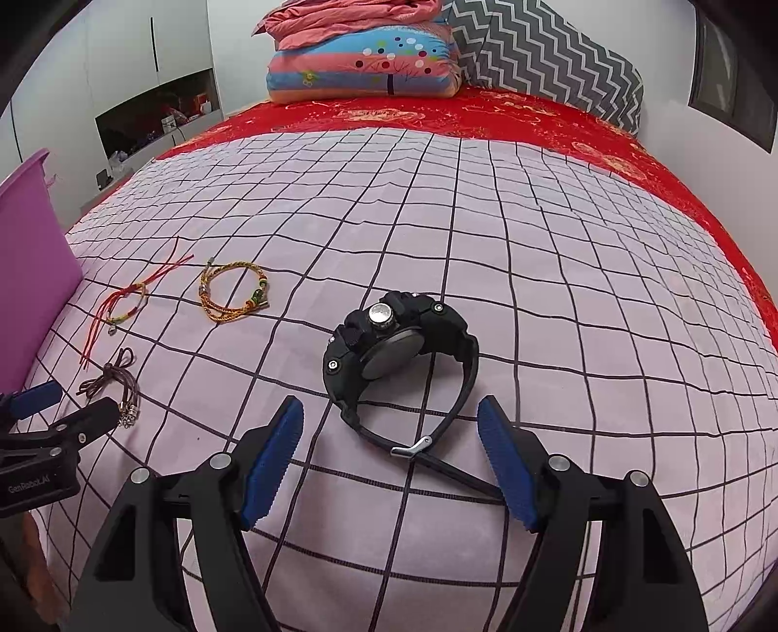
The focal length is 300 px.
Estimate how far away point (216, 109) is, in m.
1.493
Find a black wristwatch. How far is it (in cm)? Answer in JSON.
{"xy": [379, 339], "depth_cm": 11.9}
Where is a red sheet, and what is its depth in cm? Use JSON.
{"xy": [476, 113], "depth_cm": 62.7}
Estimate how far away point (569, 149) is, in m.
0.480
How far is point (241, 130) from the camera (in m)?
0.586
